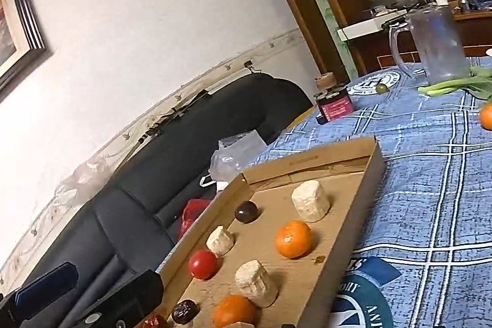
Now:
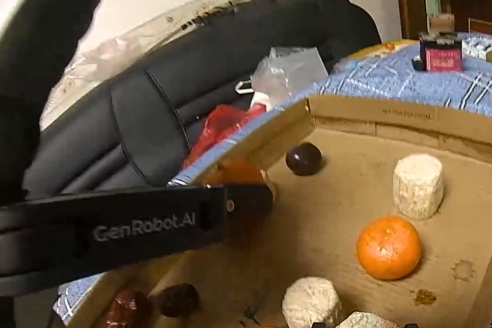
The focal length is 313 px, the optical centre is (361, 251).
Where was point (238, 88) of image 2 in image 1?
[201, 183]
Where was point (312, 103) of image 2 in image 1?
[246, 175]
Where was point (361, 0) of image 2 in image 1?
[283, 72]
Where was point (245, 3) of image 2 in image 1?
[186, 106]
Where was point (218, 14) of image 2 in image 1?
[166, 122]
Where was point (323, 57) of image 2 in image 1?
[264, 135]
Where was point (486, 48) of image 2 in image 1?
[377, 83]
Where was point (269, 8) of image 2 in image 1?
[207, 105]
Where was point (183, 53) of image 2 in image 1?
[147, 164]
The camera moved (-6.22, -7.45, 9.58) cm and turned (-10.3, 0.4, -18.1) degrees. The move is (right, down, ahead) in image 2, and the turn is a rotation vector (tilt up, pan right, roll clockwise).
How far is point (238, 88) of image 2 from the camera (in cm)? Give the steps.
Same point in image 1: (201, 183)
Lens distortion: too large to triangulate
Depth by eye ≈ 82.5 cm
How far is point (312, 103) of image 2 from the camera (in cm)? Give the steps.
Same point in image 1: (246, 175)
Lens distortion: too large to triangulate
Depth by eye ≈ 27.3 cm
